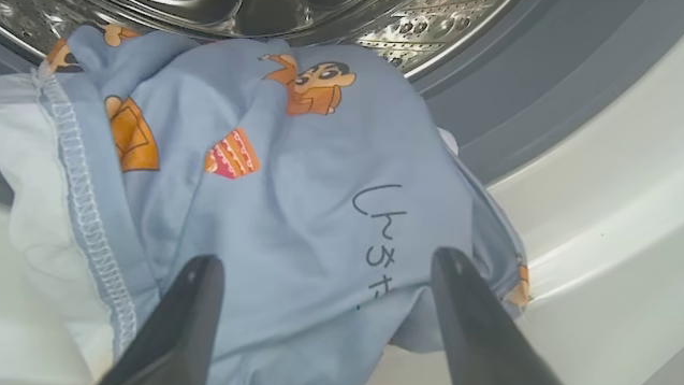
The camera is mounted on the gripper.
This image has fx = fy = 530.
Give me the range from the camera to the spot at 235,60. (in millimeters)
~205mm

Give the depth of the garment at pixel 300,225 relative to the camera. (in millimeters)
~166mm

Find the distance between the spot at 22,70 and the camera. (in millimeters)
~211mm

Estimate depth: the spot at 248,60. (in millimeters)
~208mm

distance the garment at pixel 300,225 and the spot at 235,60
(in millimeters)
~78mm

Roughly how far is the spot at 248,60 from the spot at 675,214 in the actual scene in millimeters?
~199mm

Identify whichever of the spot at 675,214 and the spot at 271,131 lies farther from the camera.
the spot at 675,214

